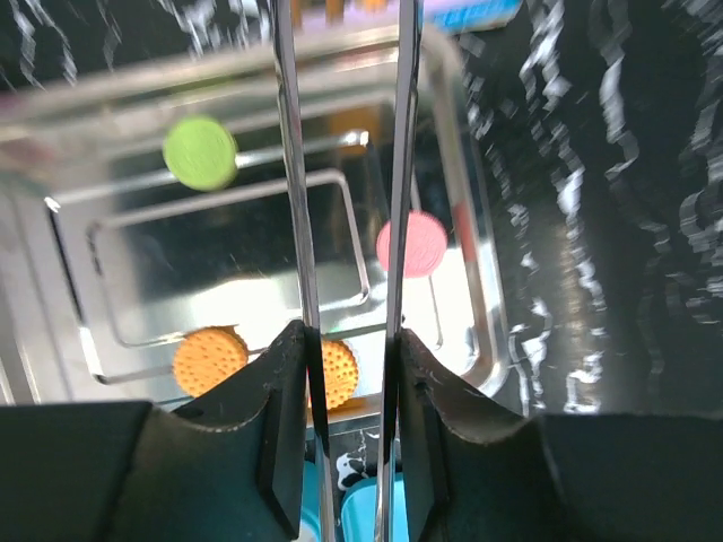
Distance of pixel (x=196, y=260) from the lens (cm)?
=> 29.5 cm
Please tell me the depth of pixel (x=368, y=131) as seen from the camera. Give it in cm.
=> 28.6 cm
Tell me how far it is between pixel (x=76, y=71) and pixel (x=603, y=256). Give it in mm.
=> 370 mm
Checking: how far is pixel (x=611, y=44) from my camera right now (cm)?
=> 28.3 cm
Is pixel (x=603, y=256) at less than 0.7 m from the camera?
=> yes
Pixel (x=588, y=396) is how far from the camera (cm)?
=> 31.1 cm
